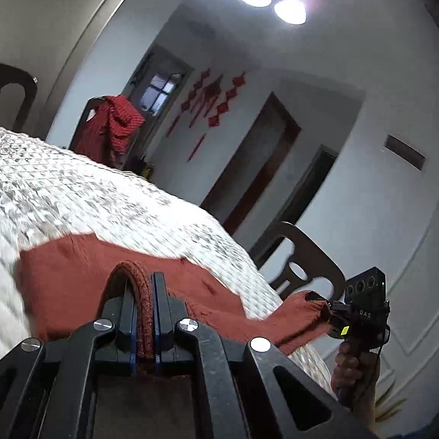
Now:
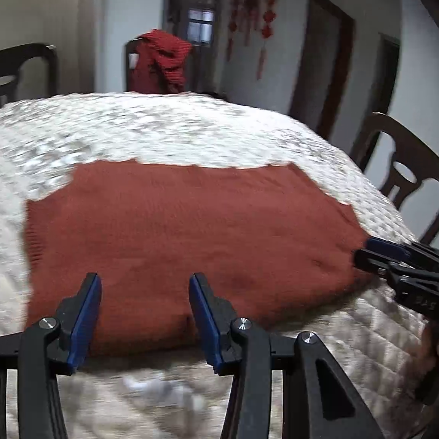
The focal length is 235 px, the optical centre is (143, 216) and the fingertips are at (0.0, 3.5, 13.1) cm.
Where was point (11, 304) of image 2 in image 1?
[14, 328]
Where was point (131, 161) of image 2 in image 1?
[91, 235]
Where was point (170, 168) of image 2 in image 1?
[116, 248]
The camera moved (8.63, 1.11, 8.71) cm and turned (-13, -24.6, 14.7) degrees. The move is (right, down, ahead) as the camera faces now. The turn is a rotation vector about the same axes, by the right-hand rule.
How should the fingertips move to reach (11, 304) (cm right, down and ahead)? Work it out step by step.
In image 1: (14, 328)
Lens distortion: noticeable, but triangulation still works here
Corrected for the turn = (14, 328) rotated by (13, 24.6, -14.7) degrees = (150, 272)
Shift in x = 150 − 11 = 139 px
Pixels from centre = 150 − 143 = 7 px
Depth = (focal length × move right − pixels from centre × move ahead) / shift = (235 × 8.63 − 7 × 8.71) / 139 = (2028.05 − 60.97) / 139 = 1967.08 / 139 = 14.2 cm
Right of the camera ≈ -9.5 cm
Down from the camera ≈ 6.4 cm
Offset = (right, down, depth) − fingertips = (-9.5, 6.4, 14.2) − (0.0, 3.5, 13.1) = (-9.5, 2.9, 1.1) cm
Is that point where the fingertips would close? no
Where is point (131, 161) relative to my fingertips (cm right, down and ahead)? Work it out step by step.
In image 1: (91, 235)
Lens distortion: small
Corrected for the turn = (91, 235) rotated by (13, 24.6, -14.7) degrees = (192, 181)
Shift in x = 192 − 131 = 61 px
Pixels from centre = 192 − 143 = 49 px
Depth = (focal length × move right − pixels from centre × move ahead) / shift = (235 × 8.63 − 49 × 8.71) / 61 = (2028.05 − 426.79) / 61 = 1601.26 / 61 = 26.3 cm
Right of the camera ≈ -1.3 cm
Down from the camera ≈ -6.3 cm
Offset = (right, down, depth) − fingertips = (-1.3, -6.3, 26.3) − (0.0, 3.5, 13.1) = (-1.3, -9.8, 13.2) cm
Is that point where the fingertips would close? no
